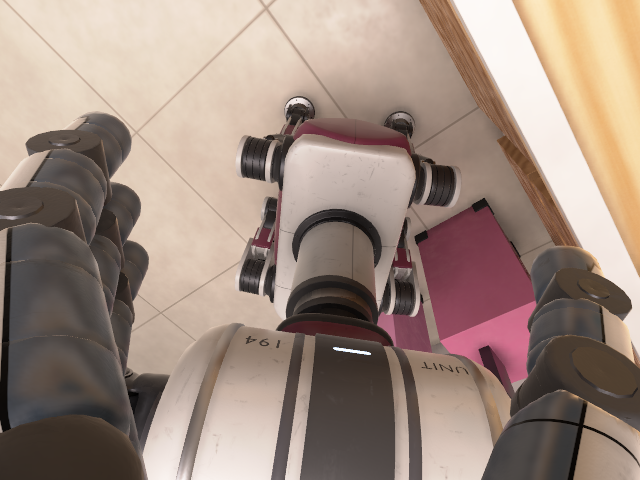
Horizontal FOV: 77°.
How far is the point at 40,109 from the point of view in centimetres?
134.5

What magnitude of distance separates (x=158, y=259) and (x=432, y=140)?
1168 mm

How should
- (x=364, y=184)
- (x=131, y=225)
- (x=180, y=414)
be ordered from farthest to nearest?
(x=364, y=184) → (x=180, y=414) → (x=131, y=225)

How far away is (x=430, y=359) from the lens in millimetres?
386

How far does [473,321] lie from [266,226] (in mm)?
612

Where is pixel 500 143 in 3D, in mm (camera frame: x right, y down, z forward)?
(495, -265, 1099)

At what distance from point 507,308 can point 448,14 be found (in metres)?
0.698

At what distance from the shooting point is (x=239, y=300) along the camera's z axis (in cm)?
175.3

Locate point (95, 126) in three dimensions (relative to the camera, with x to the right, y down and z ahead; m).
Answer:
(-0.061, -0.031, 0.109)

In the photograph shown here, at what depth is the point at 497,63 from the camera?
374mm

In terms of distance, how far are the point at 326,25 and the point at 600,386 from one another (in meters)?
1.243

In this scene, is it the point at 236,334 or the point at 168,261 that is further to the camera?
the point at 168,261

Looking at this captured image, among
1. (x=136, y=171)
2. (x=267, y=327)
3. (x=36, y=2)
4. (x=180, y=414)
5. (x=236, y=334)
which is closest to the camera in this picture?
(x=180, y=414)

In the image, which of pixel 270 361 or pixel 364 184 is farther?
pixel 364 184

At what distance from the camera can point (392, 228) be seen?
851mm

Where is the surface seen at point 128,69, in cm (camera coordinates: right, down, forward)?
(-59.9, -53.3, 125.2)

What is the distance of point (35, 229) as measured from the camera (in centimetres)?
6.5

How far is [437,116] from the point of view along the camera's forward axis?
4.129 feet

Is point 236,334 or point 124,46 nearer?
point 236,334

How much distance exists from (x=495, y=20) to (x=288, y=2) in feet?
3.048

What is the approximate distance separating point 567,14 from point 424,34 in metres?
0.867

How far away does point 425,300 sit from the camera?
1.673 m

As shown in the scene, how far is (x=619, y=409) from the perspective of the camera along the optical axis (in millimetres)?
76
